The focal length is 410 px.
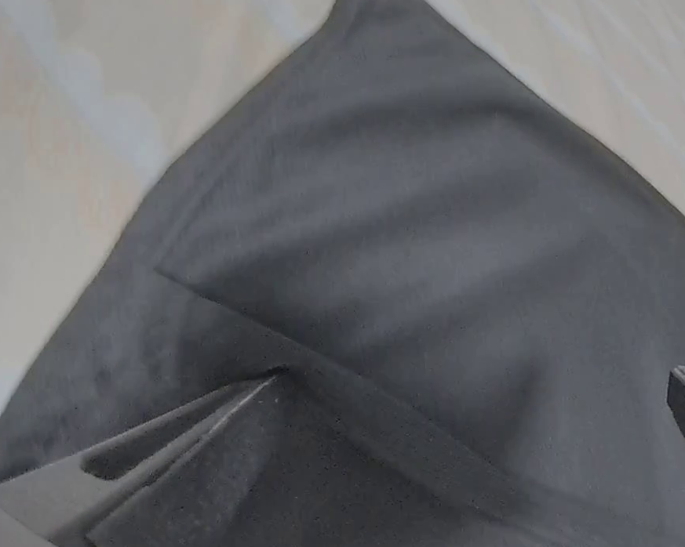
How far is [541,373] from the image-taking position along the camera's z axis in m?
0.13

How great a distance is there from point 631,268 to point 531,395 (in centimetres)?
8.5

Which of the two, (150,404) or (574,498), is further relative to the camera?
(574,498)

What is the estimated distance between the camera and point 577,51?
0.645 feet

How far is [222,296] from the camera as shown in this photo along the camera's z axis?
11.6 centimetres

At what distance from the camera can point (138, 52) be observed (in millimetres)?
126

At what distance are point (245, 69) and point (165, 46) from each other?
30mm

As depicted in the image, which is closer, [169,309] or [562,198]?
[169,309]

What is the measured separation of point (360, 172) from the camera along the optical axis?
0.13m

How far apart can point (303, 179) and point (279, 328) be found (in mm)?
46

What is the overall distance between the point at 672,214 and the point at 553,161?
96 millimetres

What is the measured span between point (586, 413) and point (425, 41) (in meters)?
0.17

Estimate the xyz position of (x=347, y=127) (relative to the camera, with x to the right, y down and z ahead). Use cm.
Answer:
(0.0, -4.9, 13.6)

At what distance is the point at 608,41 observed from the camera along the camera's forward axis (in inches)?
8.37

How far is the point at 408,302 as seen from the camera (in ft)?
0.42

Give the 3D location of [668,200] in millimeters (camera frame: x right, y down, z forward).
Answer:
(199, -38, 196)

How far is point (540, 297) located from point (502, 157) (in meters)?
0.06

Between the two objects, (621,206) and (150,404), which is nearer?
(150,404)

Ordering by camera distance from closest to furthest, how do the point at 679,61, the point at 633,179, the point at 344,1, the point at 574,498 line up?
the point at 574,498 < the point at 344,1 < the point at 633,179 < the point at 679,61

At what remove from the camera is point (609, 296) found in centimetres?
15.0

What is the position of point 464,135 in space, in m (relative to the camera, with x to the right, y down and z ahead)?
(0.046, -0.053, 0.146)

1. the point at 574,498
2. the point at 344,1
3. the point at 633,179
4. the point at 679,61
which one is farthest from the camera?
the point at 679,61

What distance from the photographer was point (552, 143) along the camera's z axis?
15.9 cm
